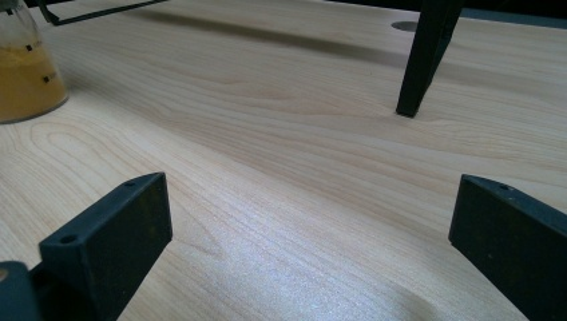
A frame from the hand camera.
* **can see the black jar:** no
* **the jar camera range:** 25.4 centimeters
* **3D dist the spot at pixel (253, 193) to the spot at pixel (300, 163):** 4.5 centimeters
